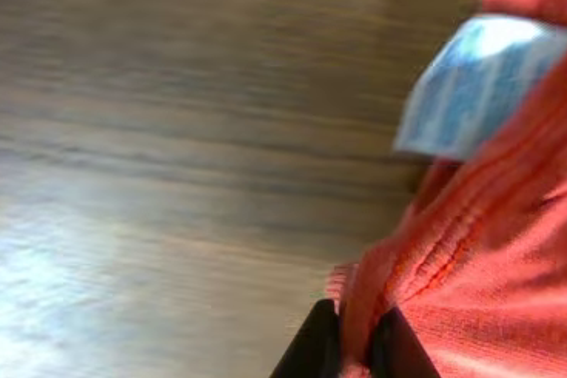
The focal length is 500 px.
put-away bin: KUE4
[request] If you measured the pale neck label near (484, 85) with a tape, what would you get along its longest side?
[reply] 4 centimetres
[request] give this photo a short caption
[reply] gripper holding red fabric over a wooden surface
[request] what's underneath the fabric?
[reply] the fabric is on a brown, wood-look surface.
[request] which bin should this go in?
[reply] bin KUE4
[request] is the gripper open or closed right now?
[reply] it looks closed, pinching a fold of the fabric.
